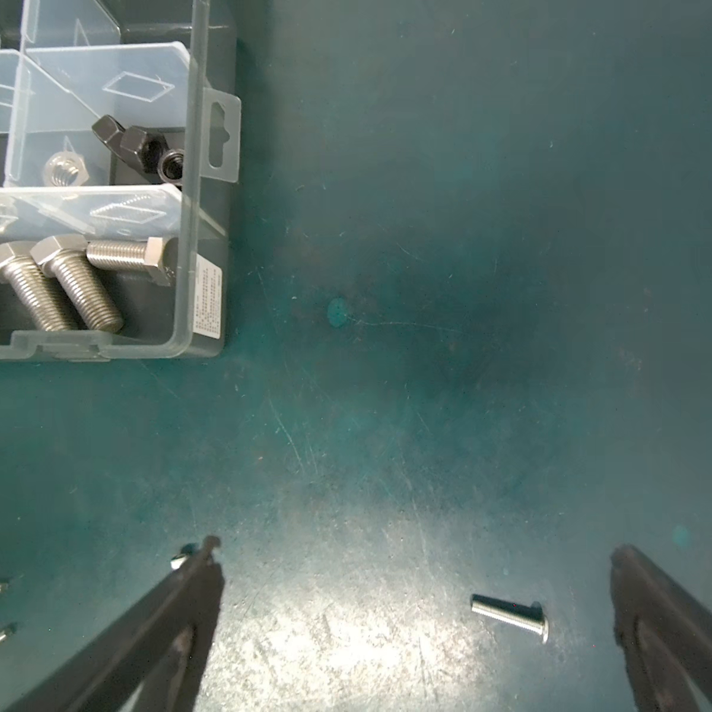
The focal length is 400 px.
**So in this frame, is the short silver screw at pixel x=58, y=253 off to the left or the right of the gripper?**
left

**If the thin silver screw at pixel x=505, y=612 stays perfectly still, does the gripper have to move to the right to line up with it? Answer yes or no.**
Yes.

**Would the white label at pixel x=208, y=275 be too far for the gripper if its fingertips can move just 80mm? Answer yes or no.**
Yes.

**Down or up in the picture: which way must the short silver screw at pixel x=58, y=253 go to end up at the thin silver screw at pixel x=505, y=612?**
down

